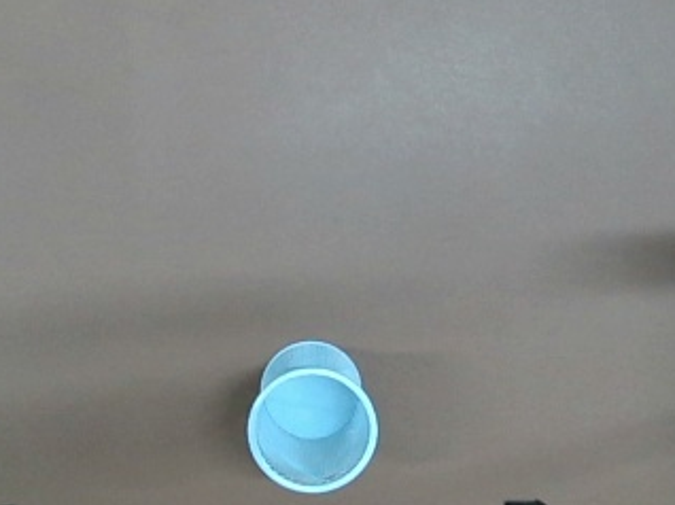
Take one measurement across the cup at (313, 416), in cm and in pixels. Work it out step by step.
Actual span ≈ 11.7 cm
Endpoints: (313, 342), (313, 491)
Span in the image = 491 - 342 = 149 px
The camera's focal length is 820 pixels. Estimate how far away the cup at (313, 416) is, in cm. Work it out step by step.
Depth = focal length · actual span / span in the image = 820 · 11.7 / 149 = 64.4 cm
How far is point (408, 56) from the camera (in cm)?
65.2
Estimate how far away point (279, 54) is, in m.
0.653
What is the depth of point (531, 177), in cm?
65.7
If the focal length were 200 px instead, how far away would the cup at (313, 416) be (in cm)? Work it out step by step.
Depth = focal length · actual span / span in the image = 200 · 11.7 / 149 = 15.7 cm
